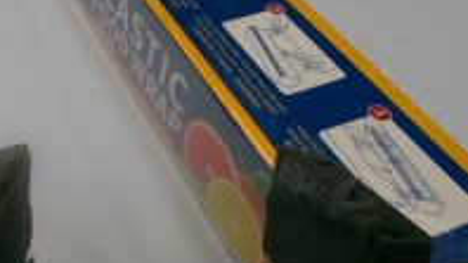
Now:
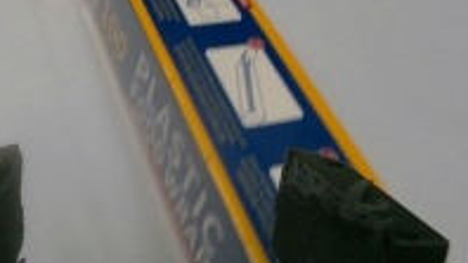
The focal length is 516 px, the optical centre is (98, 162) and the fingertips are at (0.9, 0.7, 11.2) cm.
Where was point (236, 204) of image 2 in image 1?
[199, 57]
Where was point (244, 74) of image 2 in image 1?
out of view
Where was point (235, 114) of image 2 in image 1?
out of view
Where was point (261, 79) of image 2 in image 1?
out of view
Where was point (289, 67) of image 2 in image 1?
out of view
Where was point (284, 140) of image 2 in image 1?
out of view
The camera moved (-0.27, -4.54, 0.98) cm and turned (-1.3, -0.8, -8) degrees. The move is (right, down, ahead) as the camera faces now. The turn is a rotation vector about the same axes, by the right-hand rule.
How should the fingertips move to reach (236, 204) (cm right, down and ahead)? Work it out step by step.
In image 1: (199, 57)
Lens distortion: small
Corrected for the turn = (199, 57) rotated by (1.3, 0.8, 8) degrees = (222, 60)
Parallax in y = 60 - 204 = -144 px
Pixels from centre = 60 - 162 = -102 px
Depth = (focal length * move down - pixels from centre * move ahead) / parallax = (516 * (-4.54) - (-102) * 0.98) / (-144) = (-2342.64 - (-99.96)) / (-144) = -2242.68 / (-144) = 15.6 cm
Right of the camera = (x - centre x) * depth / focal length = (236 - 98) * 15.6 / 516 = 4.2 cm
Down from the camera = (y - centre y) * depth / focal length = (204 - 162) * 15.6 / 516 = 1.3 cm
Offset = (right, down, depth) - fingertips = (4.2, 1.3, 15.6) - (0.9, 0.7, 11.2) = (3.3, 0.6, 4.4) cm
Between the fingers? no
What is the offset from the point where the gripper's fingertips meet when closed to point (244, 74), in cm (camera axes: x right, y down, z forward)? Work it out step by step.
In image 1: out of view, so can't triangulate
Estimated depth: about 18.5 cm
Right of the camera = (x - centre x) * depth / focal length = (244 - 98) * 18.5 / 516 = 5.2 cm
Down from the camera = (y - centre y) * depth / focal length = (74 - 162) * 18.5 / 516 = -3.2 cm
Offset = (right, down, depth) - fingertips = (5.2, -3.2, 18.5) - (0.9, 0.7, 11.2) = (4.3, -3.9, 7.3) cm
Between the fingers? no
